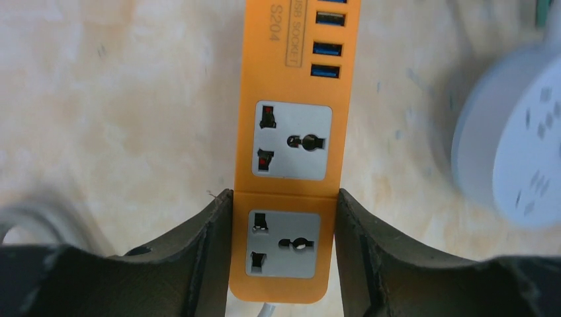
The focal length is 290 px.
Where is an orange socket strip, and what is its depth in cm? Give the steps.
Location: (298, 31)
Edges: (238, 146), (343, 153)
Apparent size = sqrt((343 - 238)^2 + (153 - 146)^2) = 105 px
Actual size: about 4.6 cm
Distance from the camera = focal length * actual size / apparent size = 290 * 4.6 / 105 = 12.7 cm
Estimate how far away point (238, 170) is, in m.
0.126
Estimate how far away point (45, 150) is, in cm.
18.1
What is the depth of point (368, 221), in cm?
9.9
